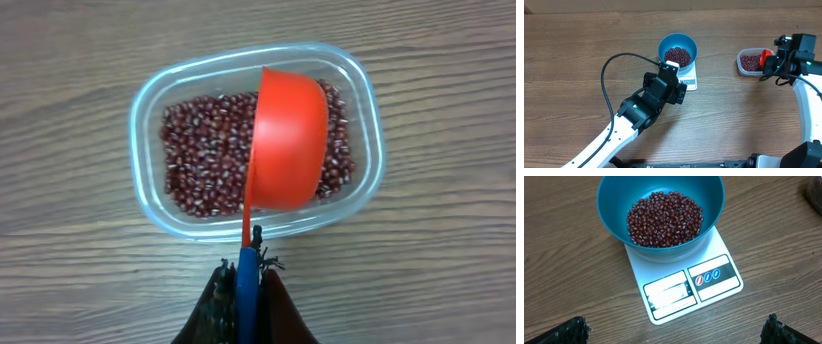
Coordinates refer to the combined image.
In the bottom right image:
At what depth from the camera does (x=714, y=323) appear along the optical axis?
276 mm

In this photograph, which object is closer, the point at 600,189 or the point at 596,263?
the point at 600,189

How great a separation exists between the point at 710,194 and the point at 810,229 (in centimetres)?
20.5

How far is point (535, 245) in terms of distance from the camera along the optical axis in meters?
0.340

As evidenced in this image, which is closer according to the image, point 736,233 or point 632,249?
point 632,249

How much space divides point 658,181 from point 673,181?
2.6 centimetres

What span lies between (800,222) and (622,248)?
32.7 cm

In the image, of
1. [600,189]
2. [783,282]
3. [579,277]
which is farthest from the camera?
[579,277]

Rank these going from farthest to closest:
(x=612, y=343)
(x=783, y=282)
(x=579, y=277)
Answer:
1. (x=579, y=277)
2. (x=783, y=282)
3. (x=612, y=343)

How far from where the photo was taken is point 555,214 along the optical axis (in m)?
0.364

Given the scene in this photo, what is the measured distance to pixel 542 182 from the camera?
39.7 cm

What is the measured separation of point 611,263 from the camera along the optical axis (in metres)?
0.320

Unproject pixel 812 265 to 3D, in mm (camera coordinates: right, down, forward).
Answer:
(233, 10, 301)

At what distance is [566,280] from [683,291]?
19.8 centimetres

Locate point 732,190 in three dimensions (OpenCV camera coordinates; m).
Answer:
(0.118, -0.138, 0.365)

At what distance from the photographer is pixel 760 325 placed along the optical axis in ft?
0.893

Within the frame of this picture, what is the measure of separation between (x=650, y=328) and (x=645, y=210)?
0.601 feet

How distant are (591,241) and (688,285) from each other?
7.66 inches

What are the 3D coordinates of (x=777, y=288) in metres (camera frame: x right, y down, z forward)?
(0.168, 0.046, 0.291)

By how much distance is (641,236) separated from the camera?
27.7 centimetres

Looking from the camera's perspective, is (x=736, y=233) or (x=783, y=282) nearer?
(x=783, y=282)

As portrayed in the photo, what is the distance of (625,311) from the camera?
0.948ft

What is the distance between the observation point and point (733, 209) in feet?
1.145
